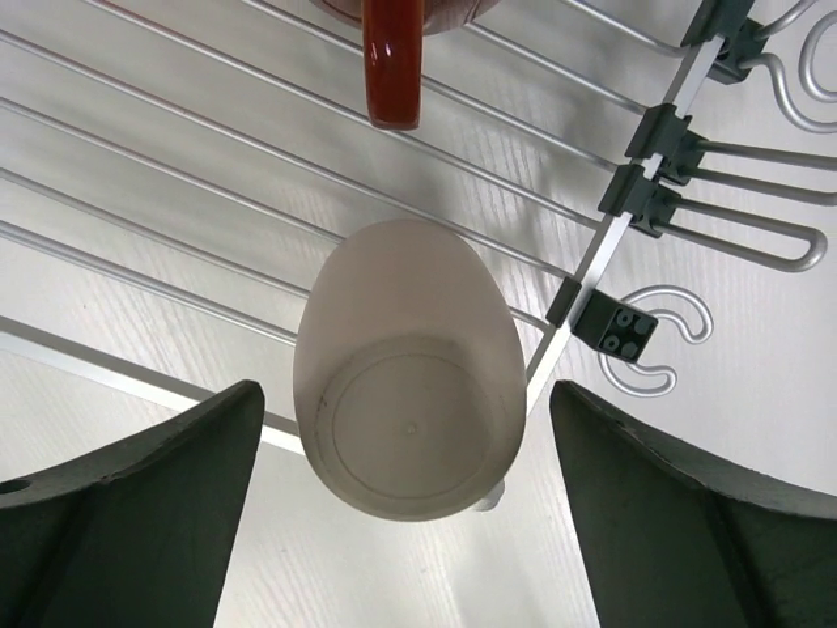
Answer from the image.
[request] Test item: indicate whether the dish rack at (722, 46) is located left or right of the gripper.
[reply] right
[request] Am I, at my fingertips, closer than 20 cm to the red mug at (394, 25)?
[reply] Yes.
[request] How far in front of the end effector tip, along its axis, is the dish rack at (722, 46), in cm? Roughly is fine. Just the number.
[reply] 11
